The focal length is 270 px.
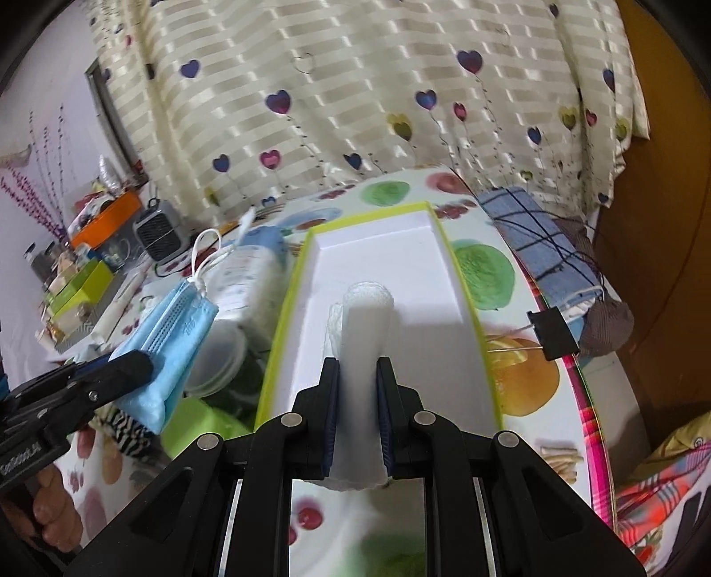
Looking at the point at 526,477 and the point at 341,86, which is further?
the point at 341,86

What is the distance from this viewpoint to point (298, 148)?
579 millimetres

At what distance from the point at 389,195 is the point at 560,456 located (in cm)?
40.9

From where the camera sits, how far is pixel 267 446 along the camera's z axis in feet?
0.210

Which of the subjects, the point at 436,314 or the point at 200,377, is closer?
the point at 200,377

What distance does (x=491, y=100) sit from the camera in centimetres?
45.9

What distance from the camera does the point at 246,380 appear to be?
7.47 inches

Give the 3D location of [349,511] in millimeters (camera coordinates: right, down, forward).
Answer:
(-3, 136, 135)

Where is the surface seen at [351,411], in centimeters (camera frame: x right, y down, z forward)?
(-0.1, 4.7, 10.6)

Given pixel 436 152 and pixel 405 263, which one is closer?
pixel 405 263

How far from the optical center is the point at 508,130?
0.501 m

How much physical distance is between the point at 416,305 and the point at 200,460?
210 mm

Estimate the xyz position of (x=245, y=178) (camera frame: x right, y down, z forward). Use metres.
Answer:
(-0.261, -0.289, 0.581)

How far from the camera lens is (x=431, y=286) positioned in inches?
9.81

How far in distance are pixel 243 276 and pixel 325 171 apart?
0.495 meters

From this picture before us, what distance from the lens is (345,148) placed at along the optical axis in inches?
22.28

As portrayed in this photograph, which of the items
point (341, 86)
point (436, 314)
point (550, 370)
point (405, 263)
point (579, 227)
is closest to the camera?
point (550, 370)

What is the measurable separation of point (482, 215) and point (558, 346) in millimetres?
203

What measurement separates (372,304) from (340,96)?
22.02 inches

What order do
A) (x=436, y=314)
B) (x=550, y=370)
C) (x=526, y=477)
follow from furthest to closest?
(x=436, y=314)
(x=550, y=370)
(x=526, y=477)

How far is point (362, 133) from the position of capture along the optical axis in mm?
543

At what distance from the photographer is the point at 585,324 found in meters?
0.432

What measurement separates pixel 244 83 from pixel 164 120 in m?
0.223
